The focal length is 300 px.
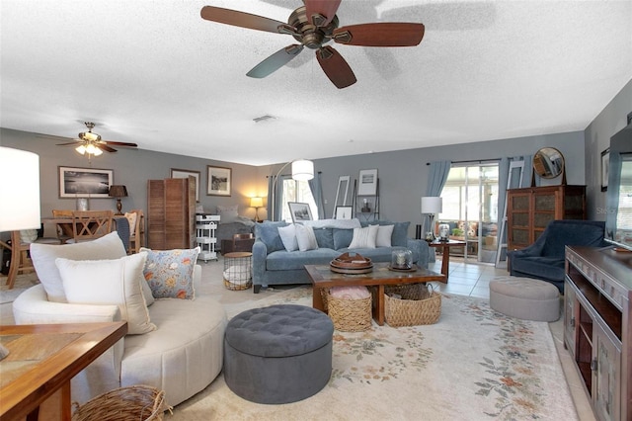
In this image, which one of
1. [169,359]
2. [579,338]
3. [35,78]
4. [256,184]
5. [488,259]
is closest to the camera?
[169,359]

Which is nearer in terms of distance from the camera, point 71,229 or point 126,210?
point 71,229

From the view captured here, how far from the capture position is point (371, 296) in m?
2.89

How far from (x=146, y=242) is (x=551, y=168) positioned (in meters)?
7.95

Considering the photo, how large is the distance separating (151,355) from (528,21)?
9.97 feet

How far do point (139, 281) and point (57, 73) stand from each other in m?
2.53

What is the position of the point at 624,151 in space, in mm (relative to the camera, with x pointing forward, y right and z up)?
(1986, 2044, 389)

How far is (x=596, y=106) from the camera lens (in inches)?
143

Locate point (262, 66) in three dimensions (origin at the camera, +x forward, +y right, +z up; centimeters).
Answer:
(200, -36, 96)

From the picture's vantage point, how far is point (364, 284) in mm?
2695

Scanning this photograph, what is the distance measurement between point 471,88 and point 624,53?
1.12 m

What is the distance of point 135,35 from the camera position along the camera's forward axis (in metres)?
2.20

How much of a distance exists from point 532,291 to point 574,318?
0.89 meters

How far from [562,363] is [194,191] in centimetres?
598

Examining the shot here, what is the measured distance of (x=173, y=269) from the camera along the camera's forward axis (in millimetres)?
2209

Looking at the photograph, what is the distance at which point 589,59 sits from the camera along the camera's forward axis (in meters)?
2.50

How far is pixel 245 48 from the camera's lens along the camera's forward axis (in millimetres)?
2402

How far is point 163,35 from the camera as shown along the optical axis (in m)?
2.20

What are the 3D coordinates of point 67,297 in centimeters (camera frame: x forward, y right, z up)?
(156, -129, -46)

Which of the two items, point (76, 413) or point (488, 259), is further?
point (488, 259)

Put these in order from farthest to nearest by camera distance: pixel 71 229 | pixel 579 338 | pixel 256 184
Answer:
pixel 256 184 → pixel 71 229 → pixel 579 338

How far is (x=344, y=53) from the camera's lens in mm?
2451

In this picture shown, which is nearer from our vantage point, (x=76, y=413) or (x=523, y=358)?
(x=76, y=413)
